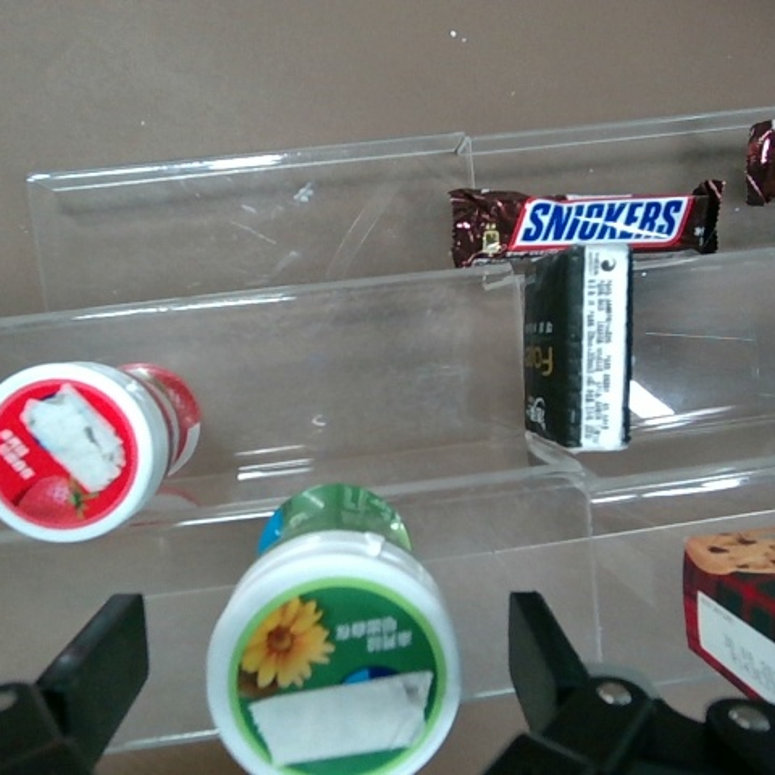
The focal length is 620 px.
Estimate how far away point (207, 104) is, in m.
0.347
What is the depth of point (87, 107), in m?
0.343
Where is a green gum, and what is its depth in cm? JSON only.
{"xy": [331, 670], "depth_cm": 12.8}
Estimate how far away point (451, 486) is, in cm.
22.0
